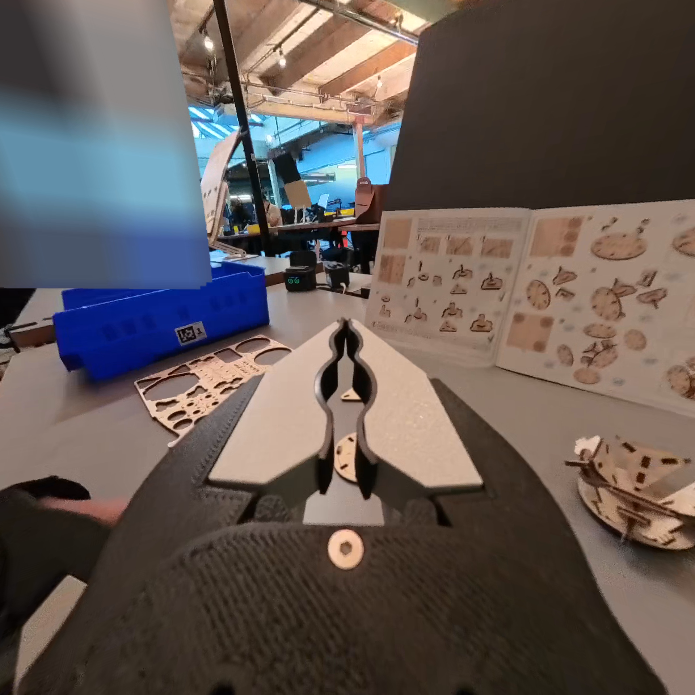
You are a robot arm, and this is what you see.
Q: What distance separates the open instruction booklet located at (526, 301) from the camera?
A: 0.310 m.
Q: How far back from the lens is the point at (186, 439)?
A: Somewhere near 0.074 m.
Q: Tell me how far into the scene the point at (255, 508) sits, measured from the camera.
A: Somewhere near 0.060 m.
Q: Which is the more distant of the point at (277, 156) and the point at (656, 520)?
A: The point at (277, 156) sits farther back.
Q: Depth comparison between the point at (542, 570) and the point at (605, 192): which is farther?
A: The point at (605, 192) lies farther out.
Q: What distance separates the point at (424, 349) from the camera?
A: Depth: 0.391 m.
